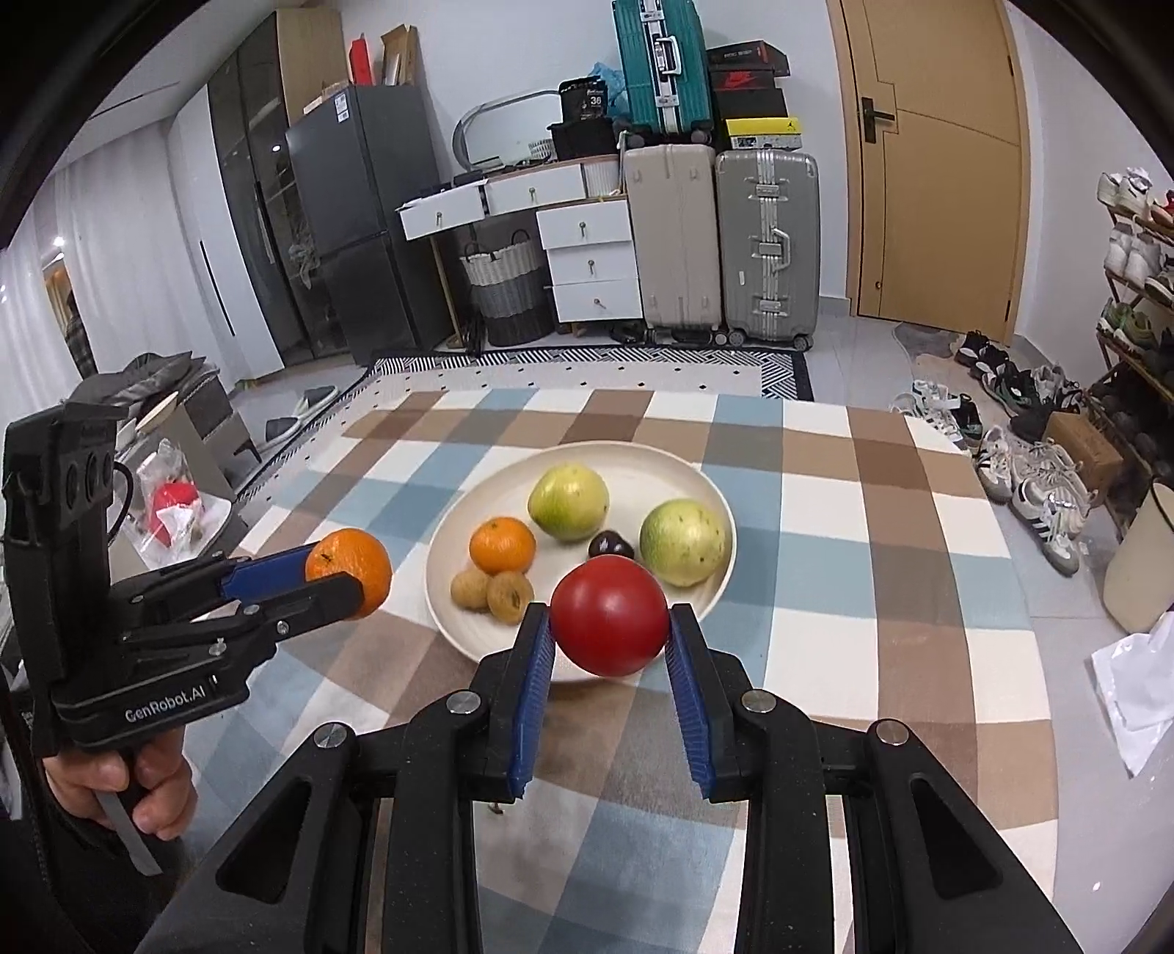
what is distance of the small tangerine to the camera
Report lengths in m.

Roughly 0.293 m.

Estimate the true distance between the small tangerine at pixel (502,545) and the red tomato at pixel (609,615). Report lengths in m.

Roughly 0.193 m.

Let's figure out how wide the red tomato is. Report lengths in m.

Roughly 0.033 m.

